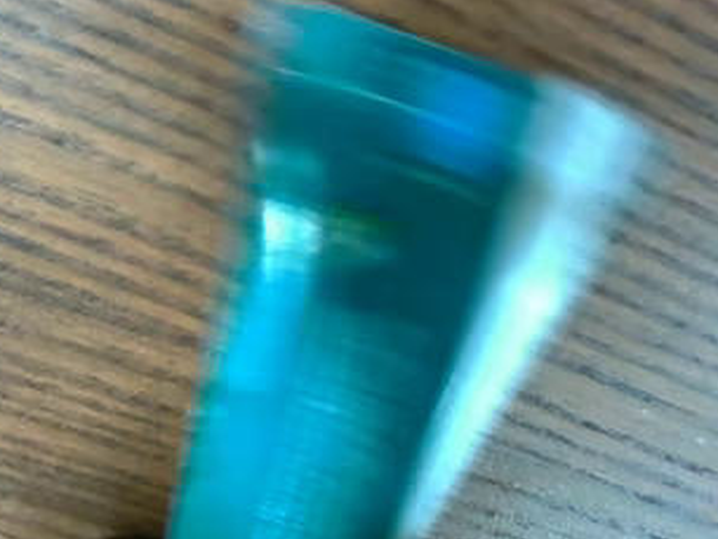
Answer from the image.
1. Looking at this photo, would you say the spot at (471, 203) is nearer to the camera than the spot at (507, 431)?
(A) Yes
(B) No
A
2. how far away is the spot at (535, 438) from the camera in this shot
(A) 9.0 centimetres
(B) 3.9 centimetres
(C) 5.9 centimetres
A
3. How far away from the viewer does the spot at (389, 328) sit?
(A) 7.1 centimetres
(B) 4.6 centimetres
A
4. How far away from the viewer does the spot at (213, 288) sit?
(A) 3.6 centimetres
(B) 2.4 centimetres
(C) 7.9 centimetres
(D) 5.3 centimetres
C
